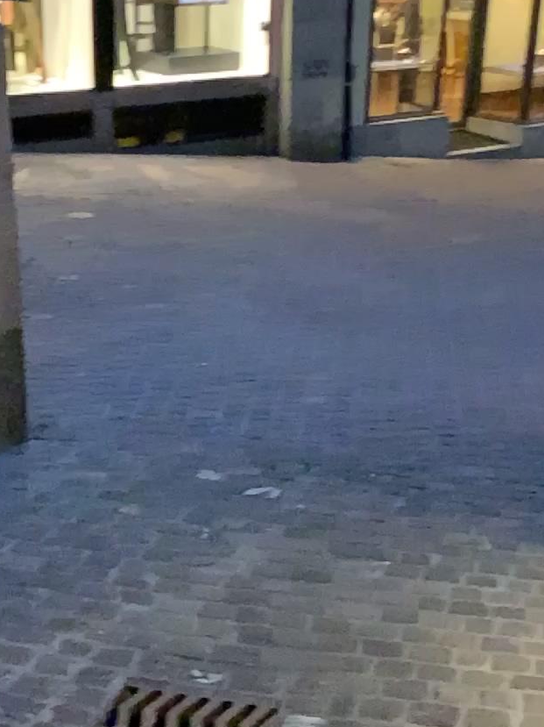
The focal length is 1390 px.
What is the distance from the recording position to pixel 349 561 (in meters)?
3.85

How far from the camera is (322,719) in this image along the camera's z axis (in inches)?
117

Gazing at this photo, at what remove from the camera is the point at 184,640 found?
3310mm

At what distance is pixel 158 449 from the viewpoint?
4778 millimetres

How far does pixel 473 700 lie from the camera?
3043 millimetres
